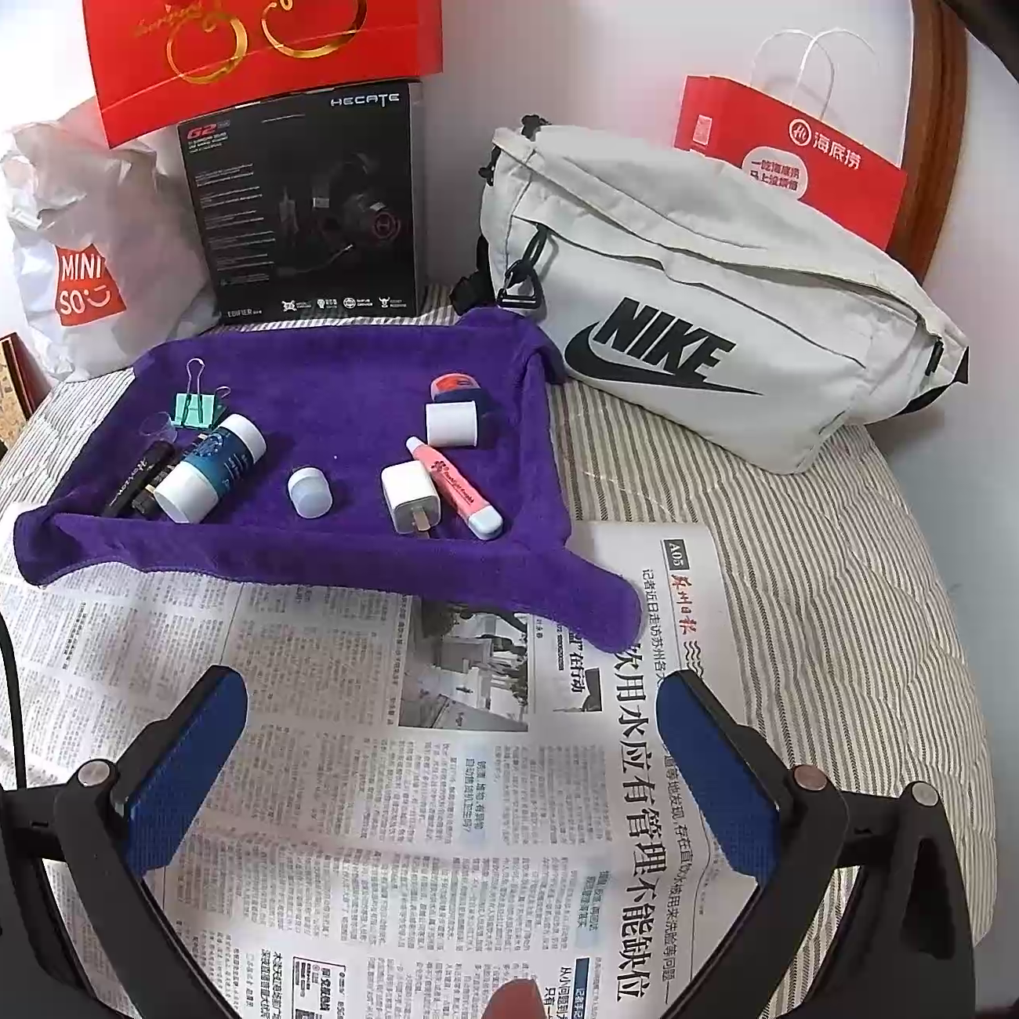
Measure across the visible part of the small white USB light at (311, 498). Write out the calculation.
True size ≈ 2.9 cm
Opposite edges: (300, 469), (319, 516)
Size in pixels = √((319 − 300)² + (516 − 469)²) = 51 px
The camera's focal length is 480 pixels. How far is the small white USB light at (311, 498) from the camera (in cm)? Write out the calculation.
Depth = focal length × true size ÷ size in pixels = 480 × 2.9 ÷ 51 = 27.3 cm
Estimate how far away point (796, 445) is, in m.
0.276
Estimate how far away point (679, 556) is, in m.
0.252
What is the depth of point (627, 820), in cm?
17.3
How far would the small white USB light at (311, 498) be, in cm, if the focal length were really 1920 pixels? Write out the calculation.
Depth = focal length × true size ÷ size in pixels = 1920 × 2.9 ÷ 51 = 109.2 cm
